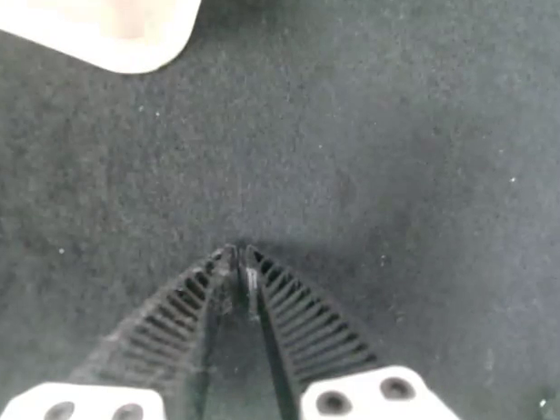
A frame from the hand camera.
What's the range from the camera to the spot at (410, 131) (centimeters)? Don't use digits.
Fourteen centimetres.
Seen from the camera, which is farther off, the spot at (369, 285) or the spot at (290, 277)?
The spot at (369, 285).
Could you work out the distance between the spot at (410, 131) and the spot at (261, 155) (centimeters)? Don't use digits.
Five centimetres.
